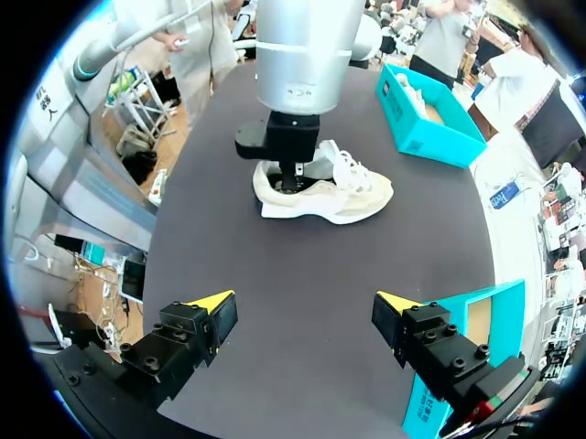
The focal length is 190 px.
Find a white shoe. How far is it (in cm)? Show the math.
Pixel: (359, 194)
Edge pixels: (262, 204), (372, 172)
Span in pixels = sqrt((372 - 262)^2 + (204 - 172)^2) = 115 px
Real span ≈ 22.5 cm
Distance from the camera = focal length * real span / span in pixels = 190 * 22.5 / 115 = 37.2 cm
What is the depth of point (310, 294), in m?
0.350
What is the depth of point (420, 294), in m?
0.352
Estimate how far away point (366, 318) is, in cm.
33.6
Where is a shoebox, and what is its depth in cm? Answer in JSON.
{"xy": [454, 142], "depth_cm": 39.1}
